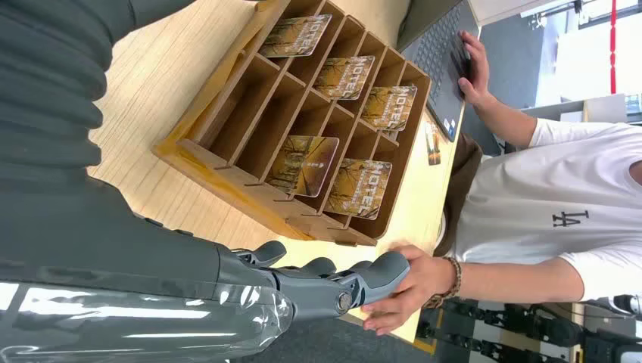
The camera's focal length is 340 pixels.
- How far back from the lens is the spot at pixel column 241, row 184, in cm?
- 25.2 cm
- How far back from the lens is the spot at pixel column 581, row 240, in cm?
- 61.6 cm
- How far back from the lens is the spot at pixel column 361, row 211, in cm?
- 25.8 cm
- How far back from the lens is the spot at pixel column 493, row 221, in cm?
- 71.9 cm
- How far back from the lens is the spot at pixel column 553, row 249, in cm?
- 64.8 cm
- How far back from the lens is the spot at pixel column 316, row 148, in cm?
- 26.5 cm
